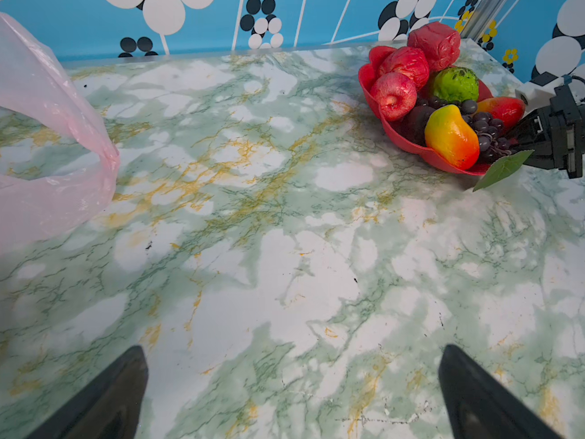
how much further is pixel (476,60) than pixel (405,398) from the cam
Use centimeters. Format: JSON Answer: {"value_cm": 36.8}
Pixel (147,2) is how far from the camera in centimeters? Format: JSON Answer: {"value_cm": 37.3}
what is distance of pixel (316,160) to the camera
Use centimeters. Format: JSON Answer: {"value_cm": 37.3}
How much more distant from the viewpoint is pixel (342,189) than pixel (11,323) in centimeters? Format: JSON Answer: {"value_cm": 13.6}
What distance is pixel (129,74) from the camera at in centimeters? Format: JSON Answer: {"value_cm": 37.0}
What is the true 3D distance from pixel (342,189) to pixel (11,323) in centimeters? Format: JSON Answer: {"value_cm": 31.5}
